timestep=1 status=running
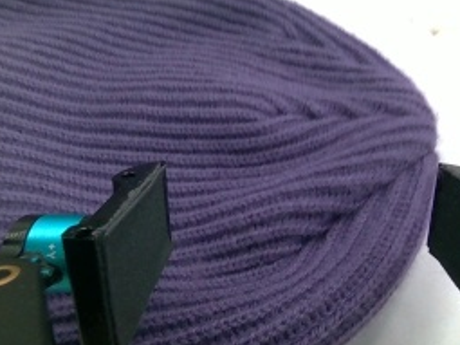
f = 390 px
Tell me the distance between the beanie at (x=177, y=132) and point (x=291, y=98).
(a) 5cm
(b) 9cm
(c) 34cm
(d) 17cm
(a) 5cm
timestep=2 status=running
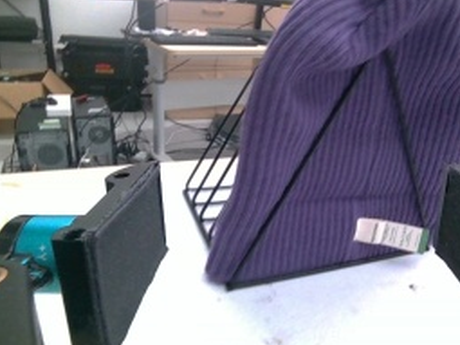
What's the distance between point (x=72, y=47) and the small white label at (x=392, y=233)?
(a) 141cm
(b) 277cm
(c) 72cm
(b) 277cm
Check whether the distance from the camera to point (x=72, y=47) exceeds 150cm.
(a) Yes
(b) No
(a) Yes
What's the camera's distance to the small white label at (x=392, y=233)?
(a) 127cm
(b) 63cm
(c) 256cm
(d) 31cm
(d) 31cm
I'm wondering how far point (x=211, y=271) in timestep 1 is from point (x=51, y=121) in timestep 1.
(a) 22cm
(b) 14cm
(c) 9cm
(c) 9cm
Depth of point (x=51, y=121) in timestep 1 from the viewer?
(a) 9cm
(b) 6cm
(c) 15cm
(c) 15cm
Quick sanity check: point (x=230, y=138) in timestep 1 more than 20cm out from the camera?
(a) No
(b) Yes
(a) No
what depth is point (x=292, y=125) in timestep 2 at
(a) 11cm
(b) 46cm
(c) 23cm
(c) 23cm
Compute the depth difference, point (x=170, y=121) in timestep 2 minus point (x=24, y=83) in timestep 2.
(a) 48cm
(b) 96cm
(a) 48cm
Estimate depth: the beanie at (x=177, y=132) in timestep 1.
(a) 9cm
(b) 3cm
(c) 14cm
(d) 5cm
(c) 14cm
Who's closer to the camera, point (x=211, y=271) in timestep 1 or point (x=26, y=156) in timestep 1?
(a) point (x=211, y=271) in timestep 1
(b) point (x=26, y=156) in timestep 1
(a) point (x=211, y=271) in timestep 1
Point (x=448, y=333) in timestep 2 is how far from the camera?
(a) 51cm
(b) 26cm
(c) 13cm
(b) 26cm
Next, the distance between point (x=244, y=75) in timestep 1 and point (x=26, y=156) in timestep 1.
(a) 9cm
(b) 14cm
(a) 9cm
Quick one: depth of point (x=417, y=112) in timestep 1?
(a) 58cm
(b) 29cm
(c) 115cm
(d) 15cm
(d) 15cm
